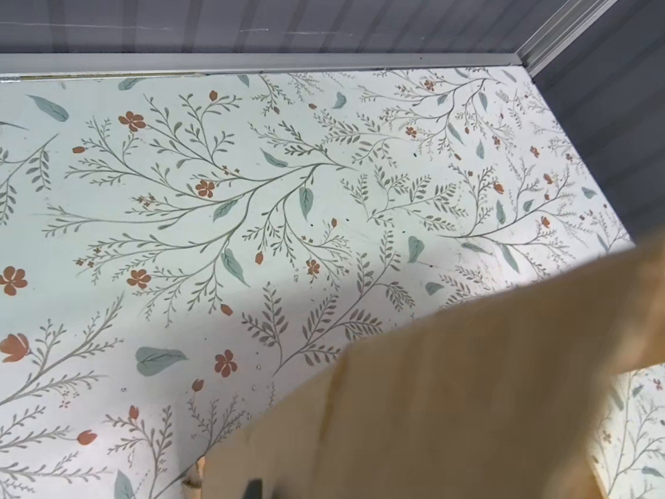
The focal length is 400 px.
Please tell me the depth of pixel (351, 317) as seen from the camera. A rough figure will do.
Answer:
333 mm
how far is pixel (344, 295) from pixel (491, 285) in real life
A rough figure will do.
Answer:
179 mm
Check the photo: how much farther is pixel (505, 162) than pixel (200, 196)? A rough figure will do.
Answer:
234 mm
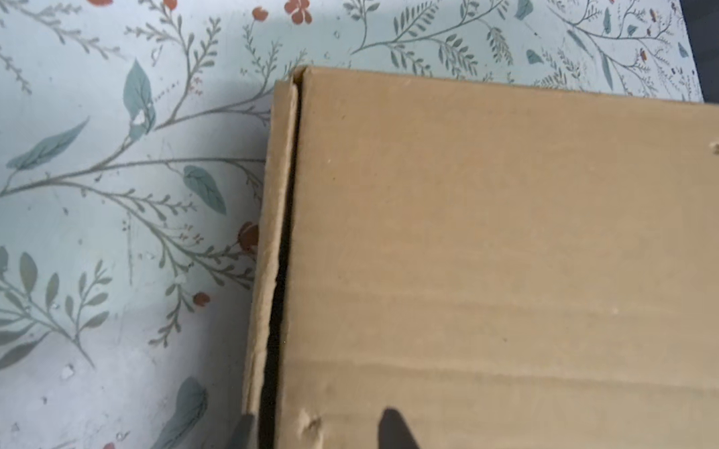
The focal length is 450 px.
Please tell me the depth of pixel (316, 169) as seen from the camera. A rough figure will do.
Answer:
154 mm
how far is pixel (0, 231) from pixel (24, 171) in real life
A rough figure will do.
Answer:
19 mm
